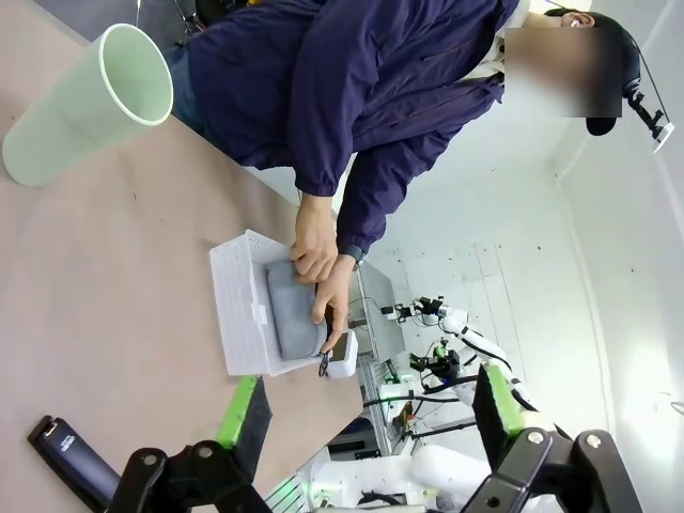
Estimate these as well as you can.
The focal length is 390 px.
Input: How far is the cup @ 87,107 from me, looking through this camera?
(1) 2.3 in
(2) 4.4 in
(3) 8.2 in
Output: (3)
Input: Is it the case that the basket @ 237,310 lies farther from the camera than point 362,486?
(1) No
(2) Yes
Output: (1)
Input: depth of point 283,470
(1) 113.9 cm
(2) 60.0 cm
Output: (2)
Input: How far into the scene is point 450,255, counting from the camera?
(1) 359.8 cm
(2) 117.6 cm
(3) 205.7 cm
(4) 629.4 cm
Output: (1)
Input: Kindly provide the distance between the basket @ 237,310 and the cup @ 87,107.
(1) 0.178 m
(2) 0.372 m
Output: (2)
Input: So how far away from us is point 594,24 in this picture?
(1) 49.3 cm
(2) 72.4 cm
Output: (1)
